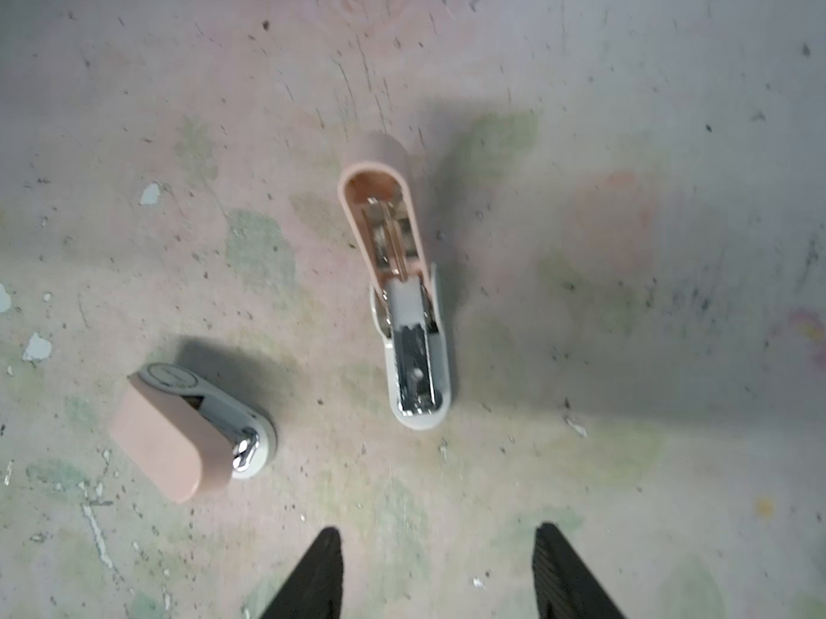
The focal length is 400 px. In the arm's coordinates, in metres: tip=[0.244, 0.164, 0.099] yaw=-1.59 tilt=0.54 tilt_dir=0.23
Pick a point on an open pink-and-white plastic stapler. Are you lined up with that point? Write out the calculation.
Open pink-and-white plastic stapler: at (412, 339)
Going straight down, the gripper lands at: (456, 447)
Gap right in the image ≈ -0.018 m
Gap up in the image ≈ 0.045 m
Image right, in the arm's axes = (cos(yaw), sin(yaw)) = (cos(-1.59), sin(-1.59)) = (-0.019, -1.000)
Image up, in the arm's axes = (-sin(yaw), cos(yaw)) = (1.000, -0.019)
Move = gap right * image right + gap up * image up = -0.018 * (-0.019, -1.000) + 0.045 * (1.000, -0.019) = (0.045, 0.017) m
Goal = tip + move = (0.244, 0.164) + (0.045, 0.017) = (0.289, 0.181) m
Distance to move = sqrt(0.045^2 + 0.017^2) = 0.048 m
Lined up (within 0.02 m)? 0.048 >= 0.02, so no
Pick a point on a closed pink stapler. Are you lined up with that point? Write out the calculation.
Closed pink stapler: at (185, 438)
Going straight down, the gripper lands at: (456, 447)
Gap right in the image ≈ -0.100 m
Gap up in the image ≈ 0.010 m
Image right, in the arm's axes = (cos(yaw), sin(yaw)) = (cos(-1.59), sin(-1.59)) = (-0.019, -1.000)
Image up, in the arm's axes = (-sin(yaw), cos(yaw)) = (1.000, -0.019)
Move = gap right * image right + gap up * image up = -0.100 * (-0.019, -1.000) + 0.010 * (1.000, -0.019) = (0.012, 0.100) m
Goal = tip + move = (0.244, 0.164) + (0.012, 0.100) = (0.256, 0.264) m
Distance to move = sqrt(0.012^2 + 0.100^2) = 0.101 m
Lined up (within 0.02 m)? 0.101 >= 0.02, so no
